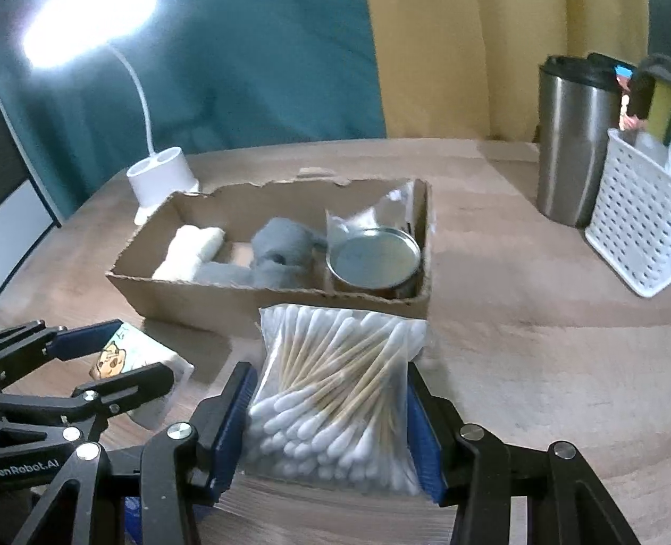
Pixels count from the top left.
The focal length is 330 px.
How much farther the surface at (94, 69) is than the surface at (517, 305) from the camera: 0.196 m.
Ranking the steel tumbler located at (574, 142) and the surface at (403, 291) by depth, the farther comes out as the steel tumbler located at (574, 142).
Along the camera's viewing axis, the surface at (152, 414) is 0.143 m out.
